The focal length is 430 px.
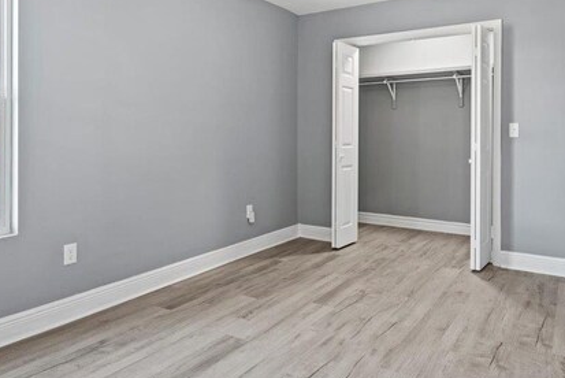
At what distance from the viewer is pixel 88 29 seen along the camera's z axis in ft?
9.57

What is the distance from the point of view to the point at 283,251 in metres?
4.45

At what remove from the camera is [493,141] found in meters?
3.64

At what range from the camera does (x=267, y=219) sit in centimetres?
459

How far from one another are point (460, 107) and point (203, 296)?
354cm

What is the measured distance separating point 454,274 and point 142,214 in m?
2.56

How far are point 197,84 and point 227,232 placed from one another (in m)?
1.38

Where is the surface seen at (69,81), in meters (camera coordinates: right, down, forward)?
(-1.34, -0.69, 2.85)

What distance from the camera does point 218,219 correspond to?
13.2 feet

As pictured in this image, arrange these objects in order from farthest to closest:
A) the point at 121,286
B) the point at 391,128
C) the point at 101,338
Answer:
1. the point at 391,128
2. the point at 121,286
3. the point at 101,338

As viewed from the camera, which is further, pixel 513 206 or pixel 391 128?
pixel 391 128

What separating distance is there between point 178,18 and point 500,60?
2.80 m

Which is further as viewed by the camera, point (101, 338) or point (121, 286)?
point (121, 286)

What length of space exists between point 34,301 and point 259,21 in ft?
10.0

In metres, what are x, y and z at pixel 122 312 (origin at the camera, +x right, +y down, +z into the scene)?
(-1.05, 0.81, 3.10)

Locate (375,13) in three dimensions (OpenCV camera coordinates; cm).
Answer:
(98, -185, 426)

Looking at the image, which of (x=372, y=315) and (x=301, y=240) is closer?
(x=372, y=315)

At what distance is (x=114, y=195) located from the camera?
318 cm

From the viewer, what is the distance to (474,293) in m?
3.14

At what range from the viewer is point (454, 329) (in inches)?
103

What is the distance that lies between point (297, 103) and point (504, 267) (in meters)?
2.76

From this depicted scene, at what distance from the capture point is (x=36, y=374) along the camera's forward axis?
2369 millimetres

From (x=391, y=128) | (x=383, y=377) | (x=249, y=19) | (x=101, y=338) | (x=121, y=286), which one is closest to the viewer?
(x=383, y=377)
